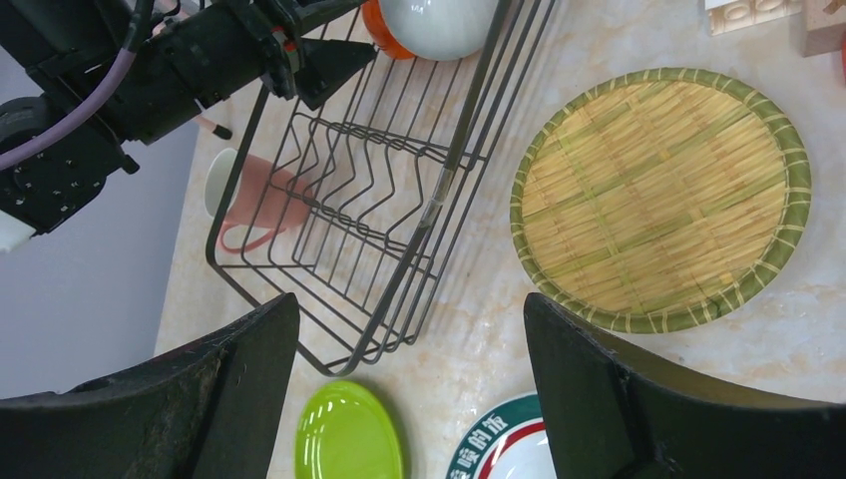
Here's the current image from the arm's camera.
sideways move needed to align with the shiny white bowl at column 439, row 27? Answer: Right by 1.8 centimetres
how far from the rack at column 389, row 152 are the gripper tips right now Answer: 34.4 centimetres
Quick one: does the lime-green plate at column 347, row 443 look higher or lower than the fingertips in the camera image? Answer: Lower
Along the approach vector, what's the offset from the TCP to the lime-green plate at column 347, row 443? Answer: 4.2 centimetres
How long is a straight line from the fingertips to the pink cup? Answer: 38.2 centimetres
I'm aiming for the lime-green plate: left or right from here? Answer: Left
